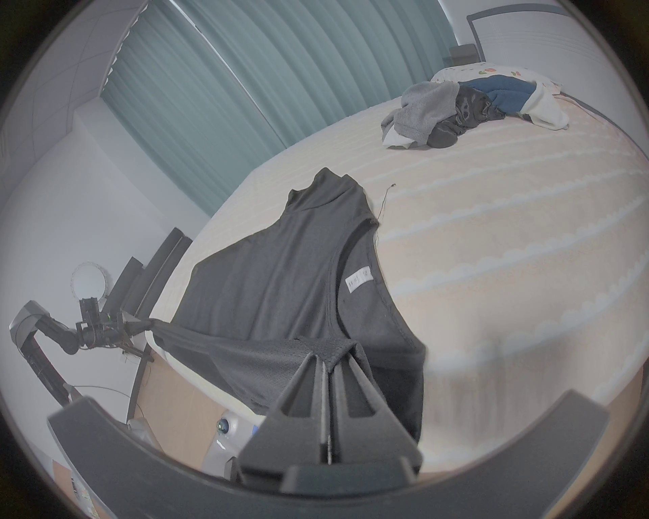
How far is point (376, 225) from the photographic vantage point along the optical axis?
23.4 centimetres

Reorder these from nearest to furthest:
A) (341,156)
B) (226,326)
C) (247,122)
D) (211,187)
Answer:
(226,326) < (341,156) < (247,122) < (211,187)

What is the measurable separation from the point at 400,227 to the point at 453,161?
0.176m

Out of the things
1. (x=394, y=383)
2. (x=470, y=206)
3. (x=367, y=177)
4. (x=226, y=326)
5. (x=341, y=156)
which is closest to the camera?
(x=394, y=383)

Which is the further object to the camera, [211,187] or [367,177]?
[211,187]

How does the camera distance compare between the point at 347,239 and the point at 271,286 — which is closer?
the point at 347,239

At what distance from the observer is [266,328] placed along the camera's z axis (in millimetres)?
216

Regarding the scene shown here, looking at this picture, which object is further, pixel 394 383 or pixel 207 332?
pixel 207 332

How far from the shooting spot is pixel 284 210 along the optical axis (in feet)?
1.406

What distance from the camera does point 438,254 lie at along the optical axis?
0.543 feet

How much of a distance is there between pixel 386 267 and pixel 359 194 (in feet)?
0.489

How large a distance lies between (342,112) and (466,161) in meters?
1.394

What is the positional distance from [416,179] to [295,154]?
0.803 m

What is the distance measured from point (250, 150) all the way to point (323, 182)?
63.41 inches

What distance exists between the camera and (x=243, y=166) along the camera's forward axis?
1.657 meters

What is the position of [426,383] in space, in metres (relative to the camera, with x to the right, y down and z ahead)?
(0.079, 0.096, 0.107)

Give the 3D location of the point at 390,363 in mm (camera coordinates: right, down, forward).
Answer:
(55, 85, 126)

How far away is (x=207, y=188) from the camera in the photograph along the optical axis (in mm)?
1933

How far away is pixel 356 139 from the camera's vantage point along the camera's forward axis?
1.704 feet

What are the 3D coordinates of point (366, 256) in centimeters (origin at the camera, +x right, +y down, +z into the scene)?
(5.1, -0.4, 20.9)

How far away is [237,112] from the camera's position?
3.916ft

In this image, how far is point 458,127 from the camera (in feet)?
0.859

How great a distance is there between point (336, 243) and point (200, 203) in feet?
9.010
